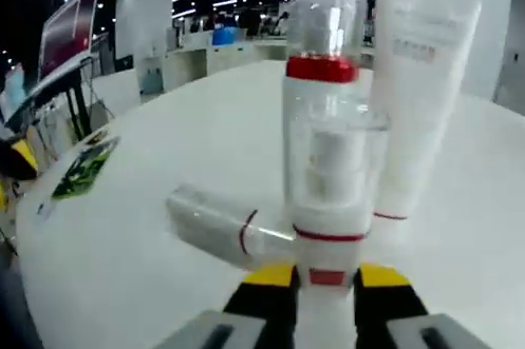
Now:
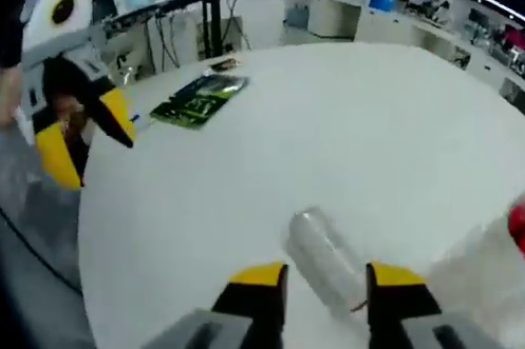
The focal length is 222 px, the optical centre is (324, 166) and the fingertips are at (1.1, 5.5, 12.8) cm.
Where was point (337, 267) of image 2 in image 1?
[208, 218]
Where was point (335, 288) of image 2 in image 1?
[216, 237]
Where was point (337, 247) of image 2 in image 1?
[203, 203]
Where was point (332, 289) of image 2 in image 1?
[216, 235]
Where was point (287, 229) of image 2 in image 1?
[167, 211]
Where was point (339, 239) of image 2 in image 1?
[204, 196]
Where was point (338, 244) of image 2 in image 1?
[204, 199]
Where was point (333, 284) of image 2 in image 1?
[212, 233]
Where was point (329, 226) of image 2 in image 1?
[193, 193]
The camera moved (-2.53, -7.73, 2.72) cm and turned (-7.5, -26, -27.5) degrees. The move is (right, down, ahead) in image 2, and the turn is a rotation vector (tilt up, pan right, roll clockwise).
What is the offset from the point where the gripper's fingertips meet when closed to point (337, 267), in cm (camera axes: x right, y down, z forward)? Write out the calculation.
Match in image 1: (208, 218)
Lens distortion: too large to triangulate
Depth by eye ≈ 14.0 cm
Right of the camera ≈ 0.9 cm
Down from the camera ≈ 6.9 cm
Offset = (right, down, depth) - fingertips = (0.9, 6.9, 14.0) - (1.1, 5.5, 12.8) = (-0.2, 1.4, 1.2) cm
Would the fingertips close on that exact spot? maybe
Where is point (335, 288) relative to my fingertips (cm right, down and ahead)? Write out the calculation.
Match in image 1: (216, 237)
Lens distortion: too large to triangulate
Depth by eye ≈ 13.8 cm
Right of the camera ≈ 0.7 cm
Down from the camera ≈ 8.5 cm
Offset = (right, down, depth) - fingertips = (0.7, 8.5, 13.8) - (1.1, 5.5, 12.8) = (-0.4, 3.0, 1.0) cm
Would the fingertips close on that exact spot? no
